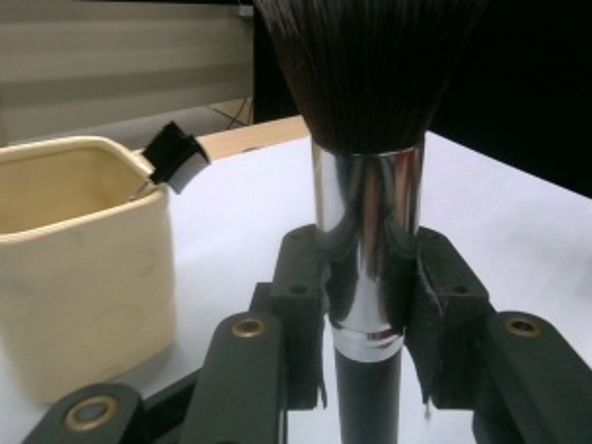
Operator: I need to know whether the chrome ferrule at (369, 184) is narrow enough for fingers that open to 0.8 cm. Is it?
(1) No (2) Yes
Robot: (1)
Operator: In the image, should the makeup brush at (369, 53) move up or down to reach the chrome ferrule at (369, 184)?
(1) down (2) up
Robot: (1)
